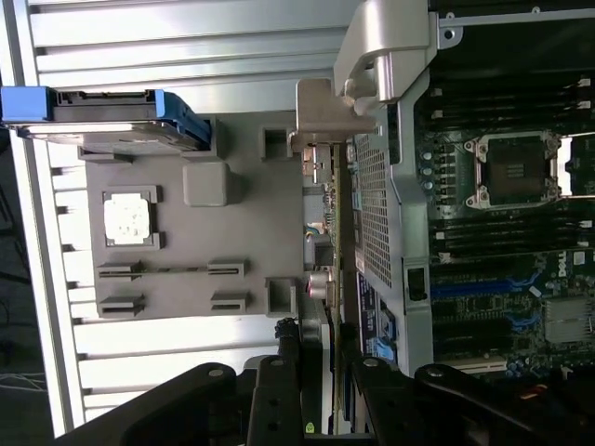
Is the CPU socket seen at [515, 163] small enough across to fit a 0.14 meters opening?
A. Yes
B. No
A. Yes
